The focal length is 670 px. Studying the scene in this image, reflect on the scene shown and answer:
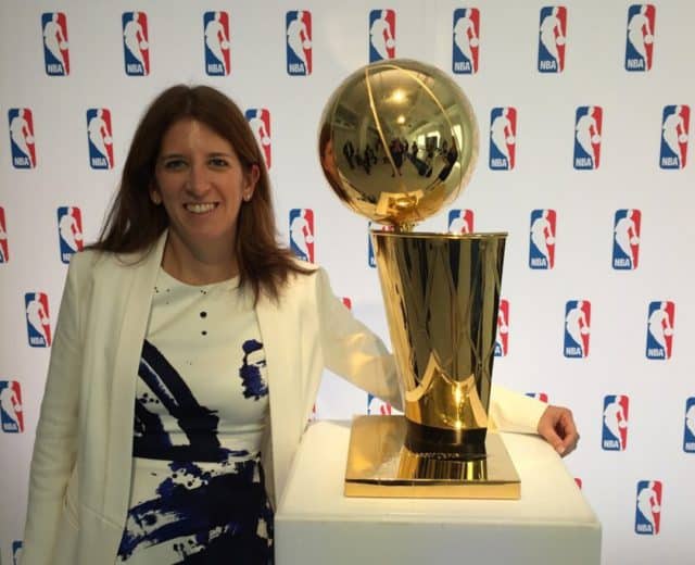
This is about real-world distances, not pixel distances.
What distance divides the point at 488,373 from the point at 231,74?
107 cm

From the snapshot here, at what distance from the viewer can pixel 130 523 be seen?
2.91 ft

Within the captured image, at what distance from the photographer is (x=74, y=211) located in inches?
63.6

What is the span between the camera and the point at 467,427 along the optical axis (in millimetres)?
739

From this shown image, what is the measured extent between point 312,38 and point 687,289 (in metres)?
1.03

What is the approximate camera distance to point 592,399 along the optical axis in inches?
62.9

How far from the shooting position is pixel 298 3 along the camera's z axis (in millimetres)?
1495

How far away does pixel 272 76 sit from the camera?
153cm

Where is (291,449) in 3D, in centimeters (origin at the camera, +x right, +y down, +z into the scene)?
(-7, 22, 89)

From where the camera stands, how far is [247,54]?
4.99ft

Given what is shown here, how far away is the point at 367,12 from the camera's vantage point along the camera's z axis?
1484 mm

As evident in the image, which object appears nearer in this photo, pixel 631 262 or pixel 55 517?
pixel 55 517

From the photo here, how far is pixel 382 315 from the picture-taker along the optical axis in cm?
160

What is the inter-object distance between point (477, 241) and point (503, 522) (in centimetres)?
26

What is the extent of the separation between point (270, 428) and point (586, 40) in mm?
1115

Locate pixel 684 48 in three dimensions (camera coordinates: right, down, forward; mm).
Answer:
(736, -511, 1470)

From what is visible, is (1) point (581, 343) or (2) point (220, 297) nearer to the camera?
(2) point (220, 297)

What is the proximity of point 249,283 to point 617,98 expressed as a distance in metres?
1.00

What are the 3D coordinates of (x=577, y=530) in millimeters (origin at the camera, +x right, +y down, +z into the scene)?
(202, 218, 592)

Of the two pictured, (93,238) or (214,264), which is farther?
(93,238)

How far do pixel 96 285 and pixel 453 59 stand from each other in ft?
3.15
